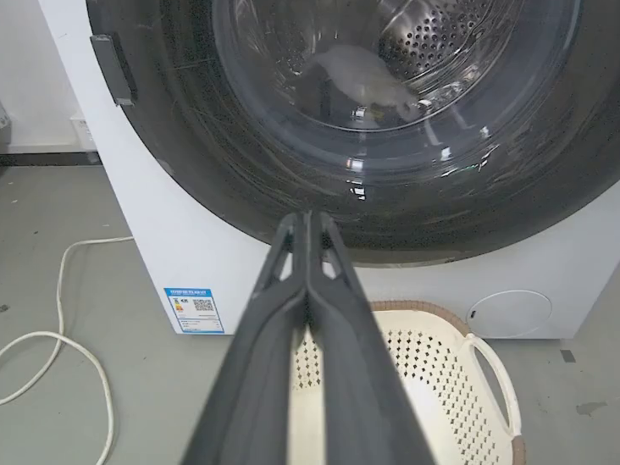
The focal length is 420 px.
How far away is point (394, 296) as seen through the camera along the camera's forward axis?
57.2 cm

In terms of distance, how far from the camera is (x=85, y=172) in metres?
1.126

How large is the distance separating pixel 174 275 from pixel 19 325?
15.78 inches

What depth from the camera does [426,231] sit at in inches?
17.28

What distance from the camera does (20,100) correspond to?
1.024 m

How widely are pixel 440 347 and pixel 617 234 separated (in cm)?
25.2

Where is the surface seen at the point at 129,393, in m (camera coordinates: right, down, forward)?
(-0.274, 0.244, 0.640)

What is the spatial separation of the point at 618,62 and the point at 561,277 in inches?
11.96

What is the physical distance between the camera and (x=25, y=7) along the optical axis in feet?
2.829

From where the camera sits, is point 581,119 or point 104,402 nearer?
point 581,119

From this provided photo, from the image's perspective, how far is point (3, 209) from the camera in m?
1.034

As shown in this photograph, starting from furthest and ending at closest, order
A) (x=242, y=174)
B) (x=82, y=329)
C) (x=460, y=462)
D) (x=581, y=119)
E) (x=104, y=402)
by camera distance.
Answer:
(x=82, y=329)
(x=104, y=402)
(x=460, y=462)
(x=242, y=174)
(x=581, y=119)

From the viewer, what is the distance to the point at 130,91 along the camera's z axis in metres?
0.358

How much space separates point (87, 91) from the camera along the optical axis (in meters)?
0.393

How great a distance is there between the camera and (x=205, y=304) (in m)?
0.612

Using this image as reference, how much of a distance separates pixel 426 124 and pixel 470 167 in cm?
6.8

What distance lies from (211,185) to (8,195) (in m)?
0.960

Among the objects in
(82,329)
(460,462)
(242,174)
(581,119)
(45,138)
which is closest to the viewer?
(581,119)

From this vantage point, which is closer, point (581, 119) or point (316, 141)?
point (581, 119)

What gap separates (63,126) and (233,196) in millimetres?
891

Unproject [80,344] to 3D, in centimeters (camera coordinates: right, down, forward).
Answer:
(-39.0, 19.0, 71.0)

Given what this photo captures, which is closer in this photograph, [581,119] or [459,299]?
[581,119]

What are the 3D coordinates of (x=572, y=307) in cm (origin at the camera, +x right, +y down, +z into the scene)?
(36.1, 10.5, 56.8)
